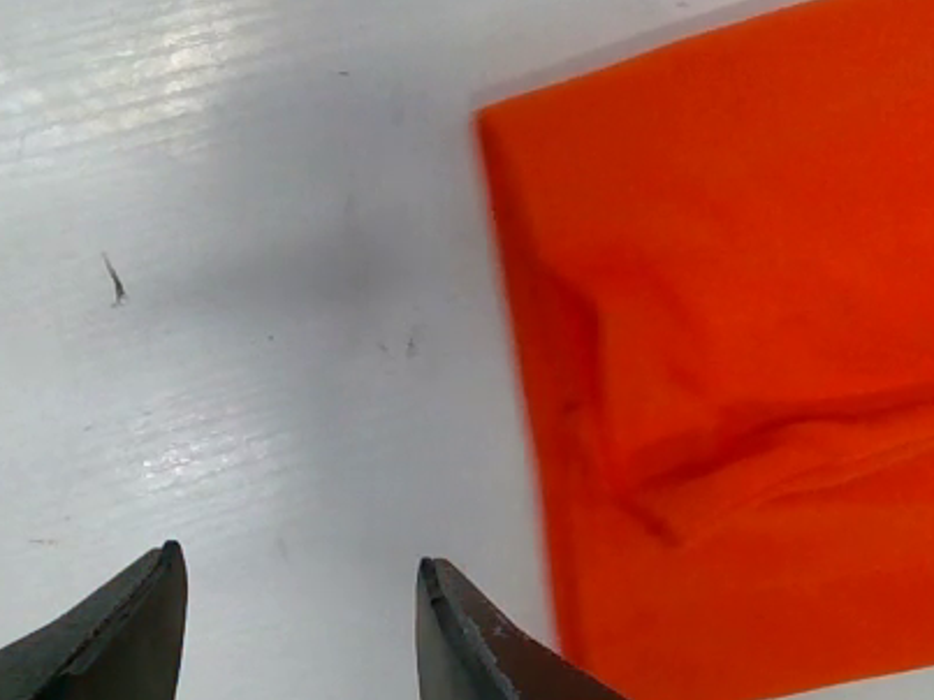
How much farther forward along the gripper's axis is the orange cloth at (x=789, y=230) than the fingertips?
Depth-wise, along the approach, the orange cloth at (x=789, y=230) lies in front of the fingers by 4.6 inches.

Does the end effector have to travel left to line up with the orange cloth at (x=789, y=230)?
no

